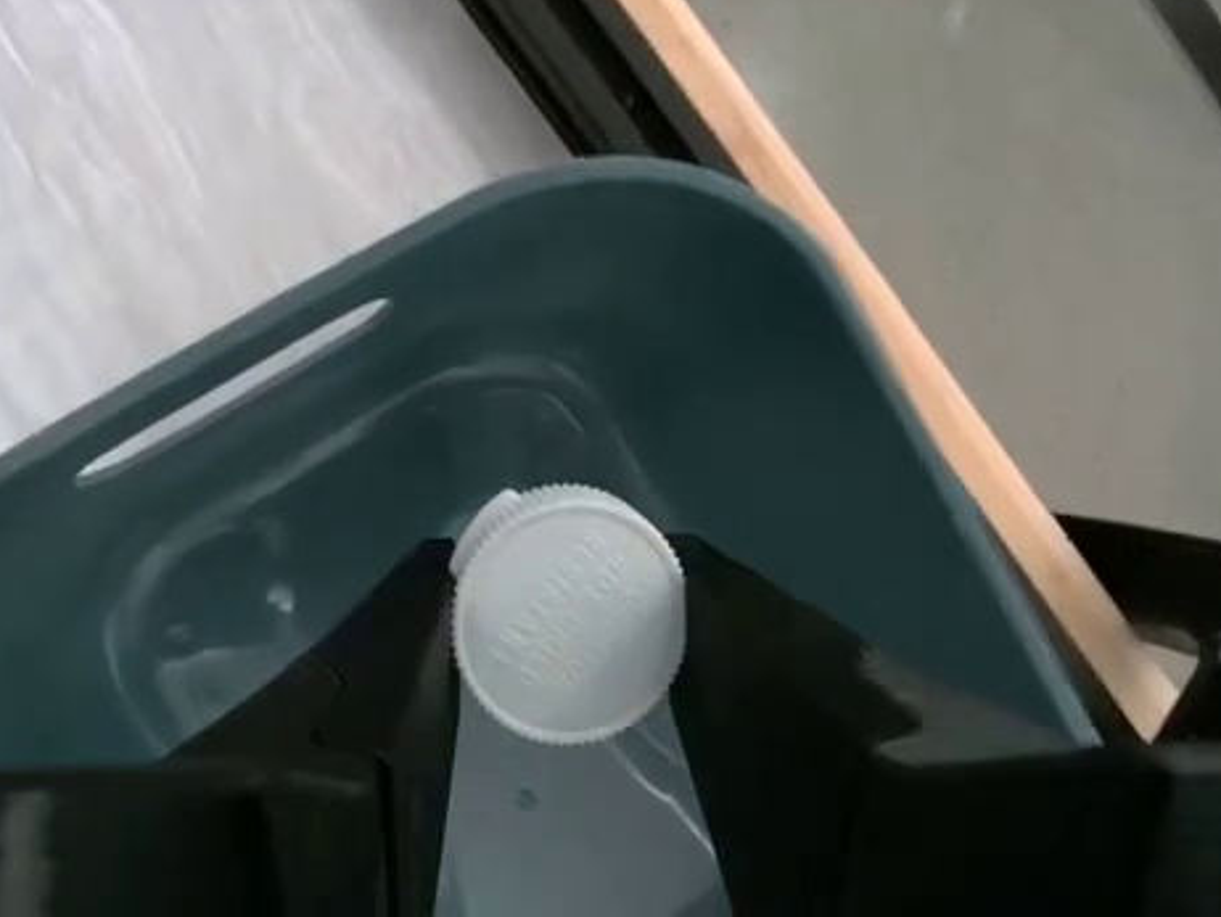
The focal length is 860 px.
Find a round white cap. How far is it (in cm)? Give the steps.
Pixel: (564, 614)
Endpoints: (568, 484), (568, 743)
Span in the image = 743 - 484 = 259 px
Physical span: about 2.7 cm
Distance = focal length * physical span / span in the image = 860 * 2.7 / 259 = 9.0 cm
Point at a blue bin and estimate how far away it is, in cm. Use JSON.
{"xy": [445, 363], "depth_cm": 17.4}
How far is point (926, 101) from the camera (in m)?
1.06
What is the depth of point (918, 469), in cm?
11.6
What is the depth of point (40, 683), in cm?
15.3
